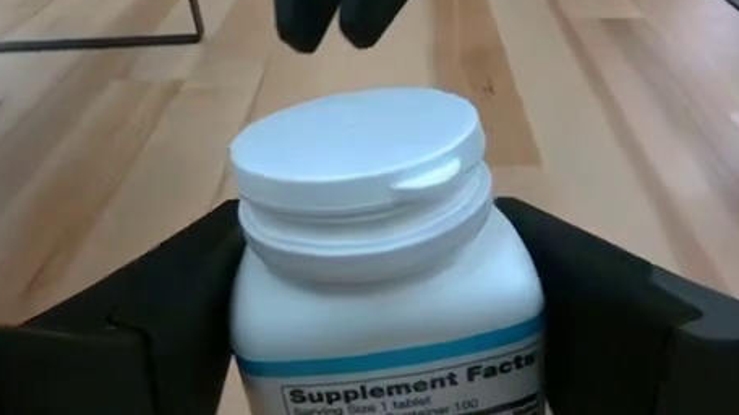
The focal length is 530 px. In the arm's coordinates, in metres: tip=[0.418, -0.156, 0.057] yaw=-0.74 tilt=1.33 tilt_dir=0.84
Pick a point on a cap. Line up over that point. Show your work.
Cap: at (357, 149)
Spot straight below the gripper: (369, 225)
Error right in the image: about -0.003 m
Error up in the image: about -0.019 m (measured parallel to the ground, though from here the point appears above the landing spot)
Image right, in the arm's axes = (cos(yaw), sin(yaw)) = (cos(-0.74), sin(-0.74)) = (0.738, -0.674)
Image up, in the arm's axes = (-sin(yaw), cos(yaw)) = (0.674, 0.738)
Move = error right * image right + error up * image up = -0.003 * (0.738, -0.674) + (-0.019) * (0.674, 0.738) = (-0.015, -0.012) m
New position = tip + move = (0.418, -0.156) + (-0.015, -0.012) = (0.403, -0.168) m
Length of the move = sqrt((-0.015)^2 + (-0.012)^2) = 0.019 m
Lined up to begin with (within 0.02 m)? 0.019 < 0.02, so yes
